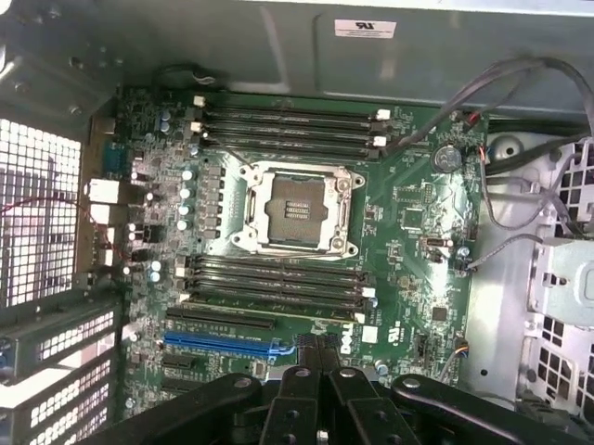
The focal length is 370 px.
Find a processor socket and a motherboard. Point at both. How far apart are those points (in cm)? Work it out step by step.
Processor socket: at (298, 203), depth ≈ 29.7 cm
Motherboard: at (275, 229), depth ≈ 29.8 cm
Gap across the image ≈ 2.8 cm
Depth gap = 29.8 − 29.7 = 0.1 cm
Total distance = √(gap across the image² + depth gap²) = √(2.8² + 0.1²) = 2.8 cm
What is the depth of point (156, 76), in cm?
28.1
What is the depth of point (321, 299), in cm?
29.7
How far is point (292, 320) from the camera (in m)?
0.302
